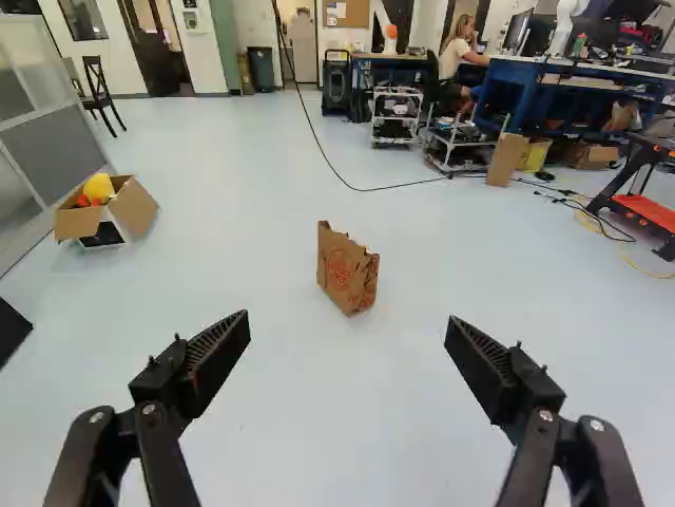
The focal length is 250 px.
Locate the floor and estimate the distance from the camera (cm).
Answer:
[244,227], 183.8 cm

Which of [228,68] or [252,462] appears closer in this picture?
[252,462]

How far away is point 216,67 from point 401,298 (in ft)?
22.889

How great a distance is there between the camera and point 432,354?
111.0 cm

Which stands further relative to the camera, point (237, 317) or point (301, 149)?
point (301, 149)

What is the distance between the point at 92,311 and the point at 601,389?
2344 mm

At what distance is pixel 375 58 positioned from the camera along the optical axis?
3.681 meters

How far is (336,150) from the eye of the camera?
3180 mm

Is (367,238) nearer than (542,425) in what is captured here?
No

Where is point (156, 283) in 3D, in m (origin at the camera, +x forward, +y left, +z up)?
(1.398, 1.051, -0.104)

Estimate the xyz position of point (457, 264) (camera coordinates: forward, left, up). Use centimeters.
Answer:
(157.4, -70.1, 0.1)

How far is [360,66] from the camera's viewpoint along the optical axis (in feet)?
13.221

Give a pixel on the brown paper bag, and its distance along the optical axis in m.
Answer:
[346, 270], 1.214 m

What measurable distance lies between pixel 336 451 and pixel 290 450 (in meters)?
0.155

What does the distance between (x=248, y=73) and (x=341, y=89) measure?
3.259 meters

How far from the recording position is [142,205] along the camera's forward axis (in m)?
1.739

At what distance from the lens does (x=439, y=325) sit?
4.004 ft

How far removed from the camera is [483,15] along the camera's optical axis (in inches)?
217.97

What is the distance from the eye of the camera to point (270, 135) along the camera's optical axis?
359.6cm
